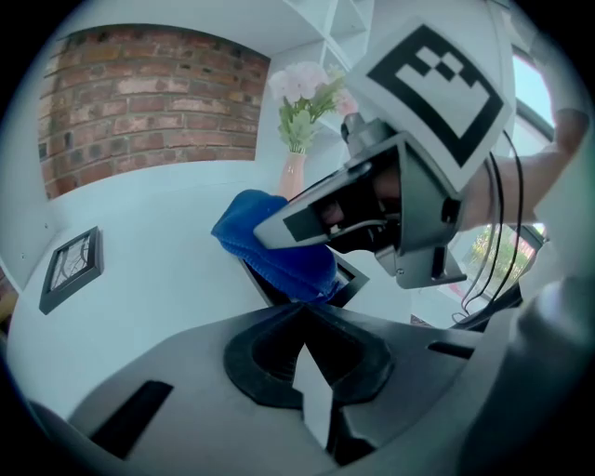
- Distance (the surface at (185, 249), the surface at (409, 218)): 24 centimeters
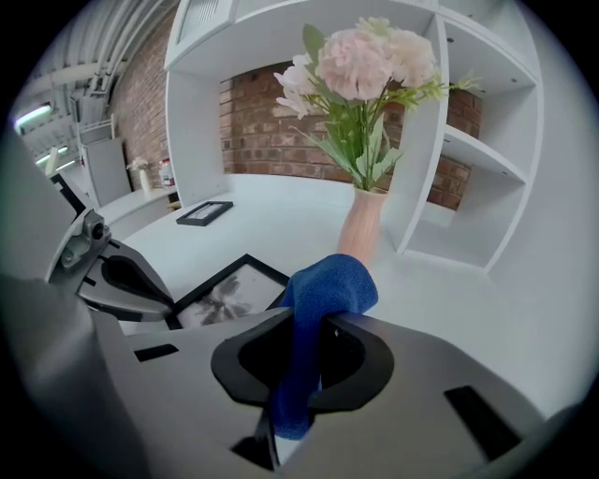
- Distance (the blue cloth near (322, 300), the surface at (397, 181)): 40 centimeters
